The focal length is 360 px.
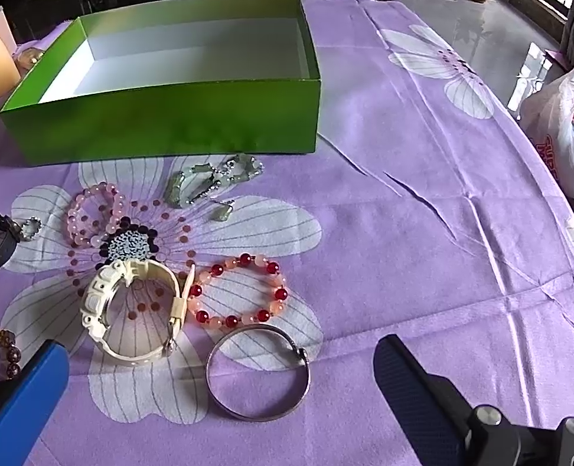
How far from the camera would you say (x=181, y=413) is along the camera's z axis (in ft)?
0.613

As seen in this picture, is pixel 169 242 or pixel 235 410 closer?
pixel 235 410

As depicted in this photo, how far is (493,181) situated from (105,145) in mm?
354

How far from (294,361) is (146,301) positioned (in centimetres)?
10.5

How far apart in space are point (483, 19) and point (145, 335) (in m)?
2.429

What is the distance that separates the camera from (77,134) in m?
0.267

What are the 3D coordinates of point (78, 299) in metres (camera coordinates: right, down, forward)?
(-0.144, 0.047, 0.221)

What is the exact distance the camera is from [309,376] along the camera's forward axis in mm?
204

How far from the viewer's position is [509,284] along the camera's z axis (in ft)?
0.792

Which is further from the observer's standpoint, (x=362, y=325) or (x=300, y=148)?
(x=300, y=148)

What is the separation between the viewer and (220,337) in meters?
0.216

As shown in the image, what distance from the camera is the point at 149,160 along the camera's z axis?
297mm

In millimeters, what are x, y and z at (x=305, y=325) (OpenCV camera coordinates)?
(13, 58, 223)

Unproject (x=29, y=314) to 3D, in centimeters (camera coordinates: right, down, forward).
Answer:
(-18.4, 6.1, 21.0)

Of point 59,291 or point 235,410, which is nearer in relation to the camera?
point 235,410

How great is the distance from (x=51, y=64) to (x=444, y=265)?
42.5 centimetres

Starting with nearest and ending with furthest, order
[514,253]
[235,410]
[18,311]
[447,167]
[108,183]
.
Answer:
[235,410] → [18,311] → [514,253] → [108,183] → [447,167]

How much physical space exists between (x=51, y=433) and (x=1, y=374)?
0.062 m

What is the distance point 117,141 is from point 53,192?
77mm

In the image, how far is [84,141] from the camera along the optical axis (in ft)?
0.899

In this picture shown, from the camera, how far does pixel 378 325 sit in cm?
22.4

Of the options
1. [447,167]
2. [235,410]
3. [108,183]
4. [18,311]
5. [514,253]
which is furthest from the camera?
[447,167]

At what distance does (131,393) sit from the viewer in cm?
19.0
